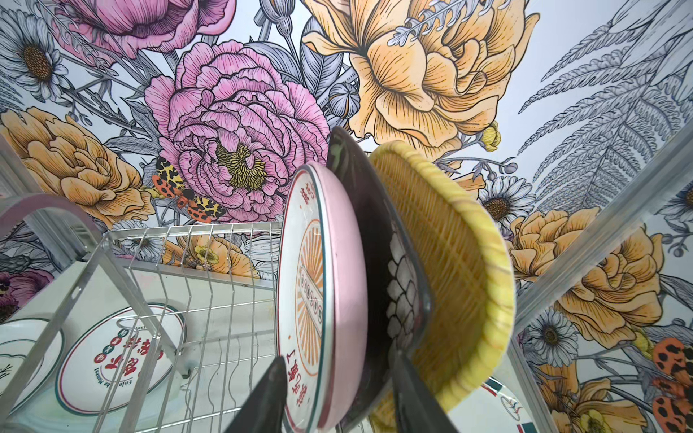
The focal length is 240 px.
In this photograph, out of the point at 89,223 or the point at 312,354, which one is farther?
the point at 89,223

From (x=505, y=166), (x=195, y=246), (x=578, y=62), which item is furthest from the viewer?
(x=195, y=246)

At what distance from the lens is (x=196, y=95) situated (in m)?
0.393

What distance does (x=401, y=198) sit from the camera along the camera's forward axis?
0.191 meters

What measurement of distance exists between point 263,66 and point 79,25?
0.265 metres

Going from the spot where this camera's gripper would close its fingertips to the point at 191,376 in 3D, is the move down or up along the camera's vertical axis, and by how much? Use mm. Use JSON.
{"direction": "down", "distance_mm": 216}

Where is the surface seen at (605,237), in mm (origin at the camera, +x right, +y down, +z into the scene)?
(512, 20, 466)

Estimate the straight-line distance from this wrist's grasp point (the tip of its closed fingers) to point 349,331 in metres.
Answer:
0.027

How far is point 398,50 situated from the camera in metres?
0.341

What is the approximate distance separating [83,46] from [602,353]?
3.336ft

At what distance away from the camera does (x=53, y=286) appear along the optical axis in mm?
543

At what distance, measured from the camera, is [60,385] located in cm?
41.8

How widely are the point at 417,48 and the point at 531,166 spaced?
0.909 feet

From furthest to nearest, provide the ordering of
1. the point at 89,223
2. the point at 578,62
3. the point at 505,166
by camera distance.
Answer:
the point at 505,166, the point at 578,62, the point at 89,223

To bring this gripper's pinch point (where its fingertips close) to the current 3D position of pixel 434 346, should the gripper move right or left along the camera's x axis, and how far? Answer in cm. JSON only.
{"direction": "right", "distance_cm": 5.3}

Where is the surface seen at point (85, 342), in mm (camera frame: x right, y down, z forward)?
(-498, 210, 471)

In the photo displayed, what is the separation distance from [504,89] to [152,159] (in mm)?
617

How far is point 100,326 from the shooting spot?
1.621 ft

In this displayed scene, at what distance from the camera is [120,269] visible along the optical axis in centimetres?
28.0

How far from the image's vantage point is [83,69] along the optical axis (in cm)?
38.3

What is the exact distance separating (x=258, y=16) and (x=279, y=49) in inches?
1.64

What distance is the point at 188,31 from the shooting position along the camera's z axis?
1.131 feet

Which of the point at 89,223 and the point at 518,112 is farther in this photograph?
the point at 518,112

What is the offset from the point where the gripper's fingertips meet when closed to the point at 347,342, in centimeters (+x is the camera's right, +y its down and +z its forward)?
(0.3, 0.4, 2.7)

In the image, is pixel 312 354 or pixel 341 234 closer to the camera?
pixel 341 234

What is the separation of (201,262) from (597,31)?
2.737 ft

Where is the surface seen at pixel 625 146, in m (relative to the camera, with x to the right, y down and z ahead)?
(0.464, -0.121, 0.393)
